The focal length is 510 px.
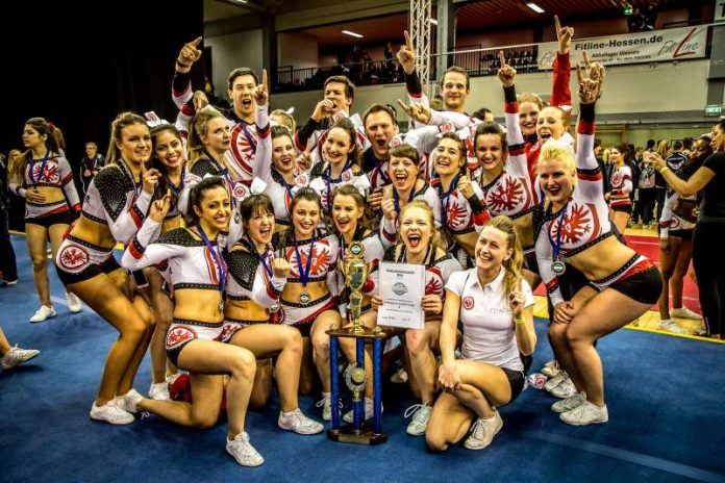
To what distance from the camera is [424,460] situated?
2.63 metres

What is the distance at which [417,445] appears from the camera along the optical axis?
278cm

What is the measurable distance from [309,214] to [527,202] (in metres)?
1.42

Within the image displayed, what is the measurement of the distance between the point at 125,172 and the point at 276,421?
1700mm

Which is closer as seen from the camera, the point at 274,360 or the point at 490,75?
the point at 274,360

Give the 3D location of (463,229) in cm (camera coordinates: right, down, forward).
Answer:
(65, -8, 334)

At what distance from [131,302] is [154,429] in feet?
2.49

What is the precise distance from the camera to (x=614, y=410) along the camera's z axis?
10.5ft

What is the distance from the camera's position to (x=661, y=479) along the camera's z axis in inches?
96.9

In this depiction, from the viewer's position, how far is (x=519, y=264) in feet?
9.12

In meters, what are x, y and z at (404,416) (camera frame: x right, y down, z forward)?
(0.25, 1.05, 3.09)

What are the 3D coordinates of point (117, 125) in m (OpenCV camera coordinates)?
(-1.39, -0.66, 2.92)

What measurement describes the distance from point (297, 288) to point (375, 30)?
62.3 ft

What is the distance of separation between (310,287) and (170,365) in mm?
1230

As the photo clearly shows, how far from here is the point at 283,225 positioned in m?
3.54

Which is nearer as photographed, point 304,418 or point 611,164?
point 304,418

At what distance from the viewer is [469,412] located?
284cm

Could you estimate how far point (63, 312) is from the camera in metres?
5.18

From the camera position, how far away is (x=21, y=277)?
6602 millimetres

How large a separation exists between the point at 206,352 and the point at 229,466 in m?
0.58

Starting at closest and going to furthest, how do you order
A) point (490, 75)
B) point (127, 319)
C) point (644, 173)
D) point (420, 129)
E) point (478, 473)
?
1. point (478, 473)
2. point (127, 319)
3. point (420, 129)
4. point (644, 173)
5. point (490, 75)

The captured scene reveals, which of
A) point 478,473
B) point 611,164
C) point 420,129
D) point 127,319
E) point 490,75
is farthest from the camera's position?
point 490,75

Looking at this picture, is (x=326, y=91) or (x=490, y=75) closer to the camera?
(x=326, y=91)
